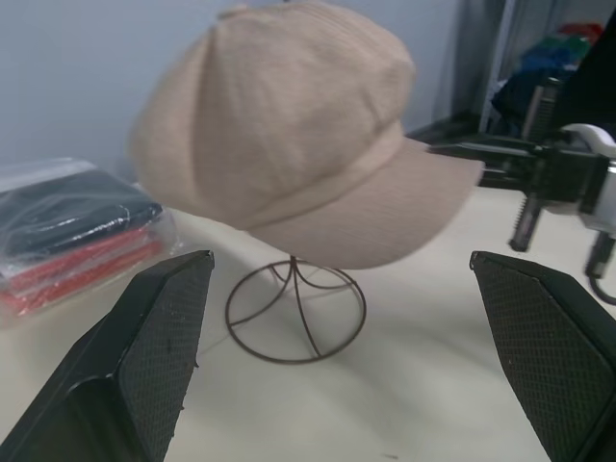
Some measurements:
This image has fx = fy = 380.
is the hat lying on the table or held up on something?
held up on a stand
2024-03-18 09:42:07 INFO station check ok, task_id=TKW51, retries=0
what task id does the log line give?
TKW51
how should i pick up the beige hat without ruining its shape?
pinch it gently by the brim and lift it slowly so the soft crown doesn't get squashed.
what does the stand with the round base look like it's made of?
it looks like it's made of thin, dark metal wire.
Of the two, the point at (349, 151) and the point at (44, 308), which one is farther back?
The point at (44, 308).
